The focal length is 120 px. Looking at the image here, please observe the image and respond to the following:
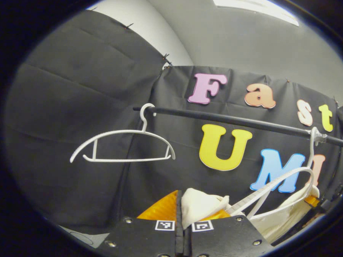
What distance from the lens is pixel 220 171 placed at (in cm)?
65.1

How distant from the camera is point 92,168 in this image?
2.312ft

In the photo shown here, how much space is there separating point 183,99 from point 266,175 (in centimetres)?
87.5

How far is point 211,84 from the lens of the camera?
0.864 metres

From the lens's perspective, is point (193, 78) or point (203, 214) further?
point (193, 78)

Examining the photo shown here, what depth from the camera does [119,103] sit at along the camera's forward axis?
86.6 centimetres

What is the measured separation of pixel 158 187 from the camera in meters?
0.758

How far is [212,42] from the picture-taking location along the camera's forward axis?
143.4 cm

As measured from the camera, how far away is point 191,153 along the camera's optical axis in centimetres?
76.1

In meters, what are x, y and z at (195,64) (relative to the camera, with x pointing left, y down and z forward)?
(-0.466, -1.542, 2.211)

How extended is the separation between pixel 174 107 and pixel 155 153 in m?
0.423

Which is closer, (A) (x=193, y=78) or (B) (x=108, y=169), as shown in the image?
(B) (x=108, y=169)

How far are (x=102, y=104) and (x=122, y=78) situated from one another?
0.289m

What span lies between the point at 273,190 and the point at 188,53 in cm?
257.1

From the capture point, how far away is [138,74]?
3.117ft

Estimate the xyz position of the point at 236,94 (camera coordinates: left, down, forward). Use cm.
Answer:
(-47.5, -29.1, 76.9)

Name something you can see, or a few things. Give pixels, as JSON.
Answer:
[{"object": "white hanger", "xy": [281, 185]}]

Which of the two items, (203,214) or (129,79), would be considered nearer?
(203,214)
